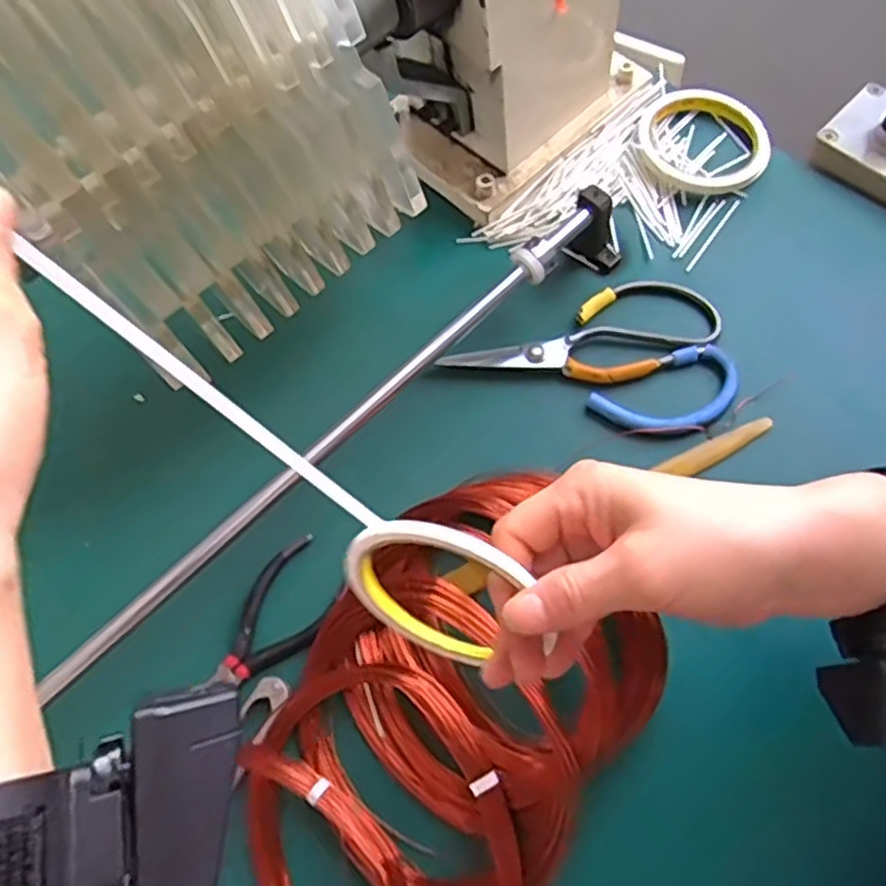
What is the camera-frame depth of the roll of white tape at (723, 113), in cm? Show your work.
Edge pixels: (636, 143), (771, 143)
Physical size across the line of sight: about 9.6 cm
Size in pixels = 771 - 636 = 135 px
Focal length: about 720 px
Depth = focal length * physical size / size in pixels = 720 * 9.6 / 135 = 51.2 cm
